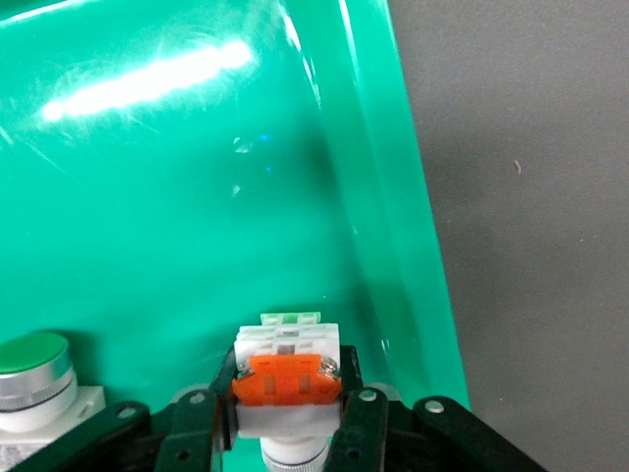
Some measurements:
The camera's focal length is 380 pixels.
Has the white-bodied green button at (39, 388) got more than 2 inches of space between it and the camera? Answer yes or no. yes
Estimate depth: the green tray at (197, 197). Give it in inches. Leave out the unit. 5.7
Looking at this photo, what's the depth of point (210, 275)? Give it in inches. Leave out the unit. 6.1
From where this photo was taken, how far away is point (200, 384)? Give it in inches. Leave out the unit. 6.6
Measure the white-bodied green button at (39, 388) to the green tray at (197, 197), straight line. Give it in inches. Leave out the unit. 3.6
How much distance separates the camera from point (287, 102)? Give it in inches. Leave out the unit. 5.3
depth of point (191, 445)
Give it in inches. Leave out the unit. 3.5
